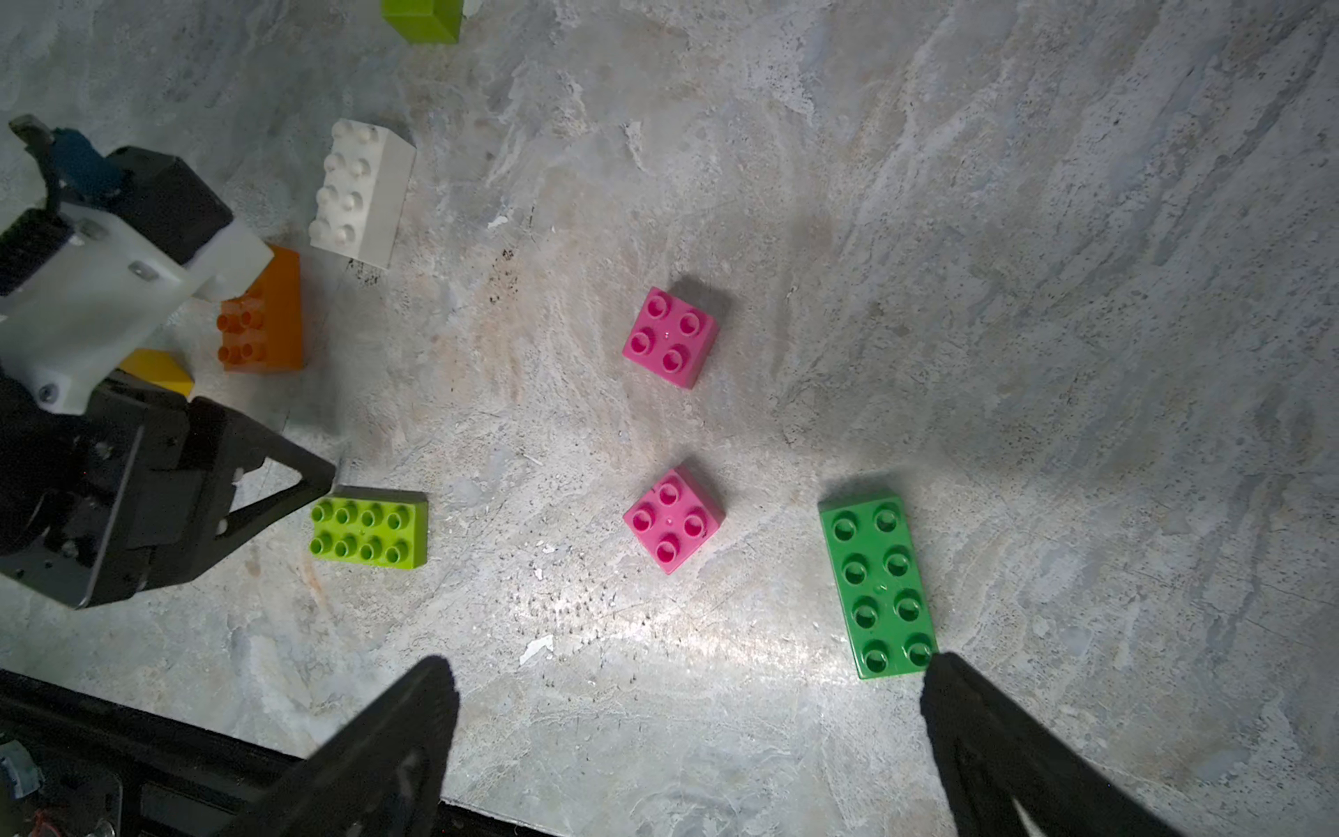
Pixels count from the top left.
Do you know how wide the square pink plastic brick is, in cm? Just the number. -> 3.4
What's the range from the camera to the square pink plastic brick, in cm? Just the number. -> 20.3
